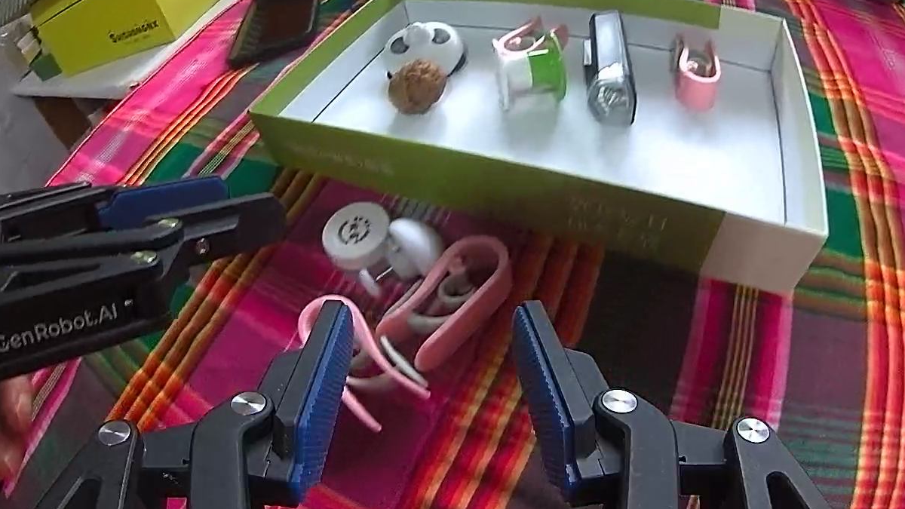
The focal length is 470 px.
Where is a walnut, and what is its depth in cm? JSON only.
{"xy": [418, 82], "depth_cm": 21.9}
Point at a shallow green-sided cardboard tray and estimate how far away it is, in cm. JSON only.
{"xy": [770, 231], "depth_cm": 11.1}
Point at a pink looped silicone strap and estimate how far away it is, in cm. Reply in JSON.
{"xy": [466, 307], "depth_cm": 13.9}
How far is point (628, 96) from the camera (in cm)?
18.3
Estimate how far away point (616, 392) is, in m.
0.078
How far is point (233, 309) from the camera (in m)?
0.179
